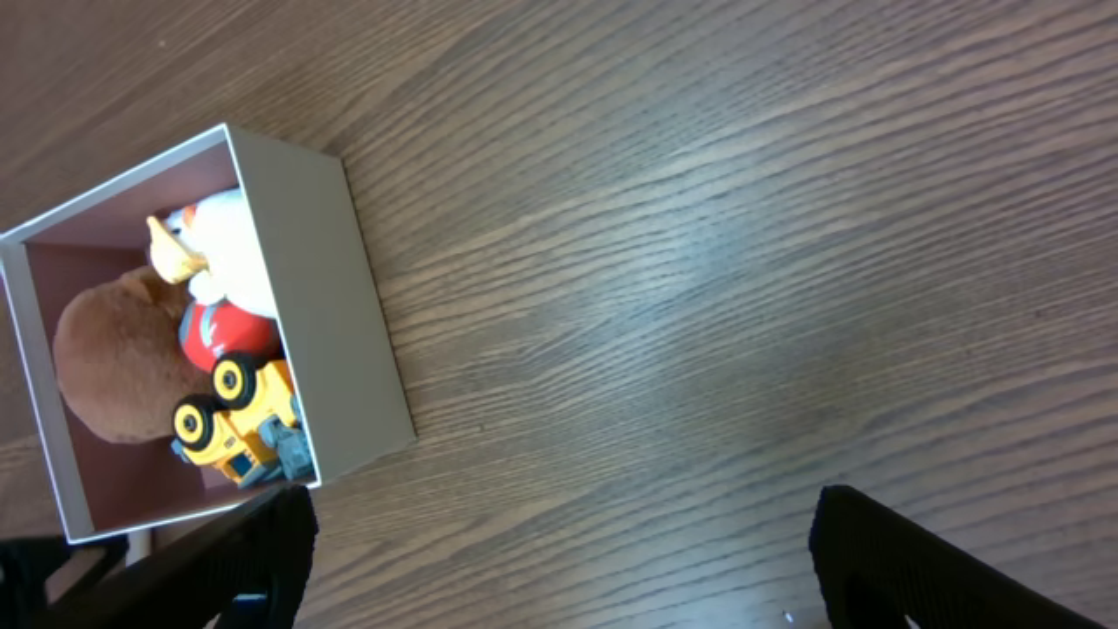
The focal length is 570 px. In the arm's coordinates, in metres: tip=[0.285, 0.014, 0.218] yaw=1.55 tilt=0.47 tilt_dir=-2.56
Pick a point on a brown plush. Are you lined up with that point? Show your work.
Brown plush: at (126, 373)
Where the gripper would land: (669, 356)
Offset right in the image ≈ -0.316 m
Offset up in the image ≈ -0.016 m
Image right, in the arm's axes = (cos(yaw), sin(yaw)) = (cos(1.55), sin(1.55)) = (0.021, 1.000)
Image up, in the arm's axes = (-sin(yaw), cos(yaw)) = (-1.000, 0.021)
Move = offset right × image right + offset up × image up = -0.316 × (0.021, 1.000) + (-0.016) × (-1.000, 0.021) = (0.009, -0.316) m
Target = tip + move = (0.285, 0.014) + (0.009, -0.316) = (0.294, -0.302) m
Length of the move = √(0.009² + (-0.316)²) = 0.316 m
Lined up (within 0.02 m)? 0.316 ≥ 0.02, so no
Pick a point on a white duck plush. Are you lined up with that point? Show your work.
White duck plush: at (203, 250)
Where the gripper would land: (669, 356)
Offset right in the image ≈ -0.280 m
Offset up in the image ≈ 0.059 m
Image right, in the arm's axes = (cos(yaw), sin(yaw)) = (cos(1.55), sin(1.55)) = (0.021, 1.000)
Image up, in the arm's axes = (-sin(yaw), cos(yaw)) = (-1.000, 0.021)
Move = offset right × image right + offset up × image up = -0.280 × (0.021, 1.000) + 0.059 × (-1.000, 0.021) = (-0.065, -0.279) m
Target = tip + move = (0.285, 0.014) + (-0.065, -0.279) = (0.220, -0.265) m
Length of the move = √((-0.065)² + (-0.279)²) = 0.286 m
Lined up (within 0.02 m)? 0.286 ≥ 0.02, so no
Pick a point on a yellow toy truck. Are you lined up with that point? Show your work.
Yellow toy truck: at (238, 434)
Where the gripper would land: (669, 356)
Offset right in the image ≈ -0.247 m
Offset up in the image ≈ -0.051 m
Image right, in the arm's axes = (cos(yaw), sin(yaw)) = (cos(1.55), sin(1.55)) = (0.021, 1.000)
Image up, in the arm's axes = (-sin(yaw), cos(yaw)) = (-1.000, 0.021)
Move = offset right × image right + offset up × image up = -0.247 × (0.021, 1.000) + (-0.051) × (-1.000, 0.021) = (0.046, -0.248) m
Target = tip + move = (0.285, 0.014) + (0.046, -0.248) = (0.331, -0.234) m
Length of the move = √(0.046² + (-0.248)²) = 0.252 m
Lined up (within 0.02 m)? 0.252 ≥ 0.02, so no
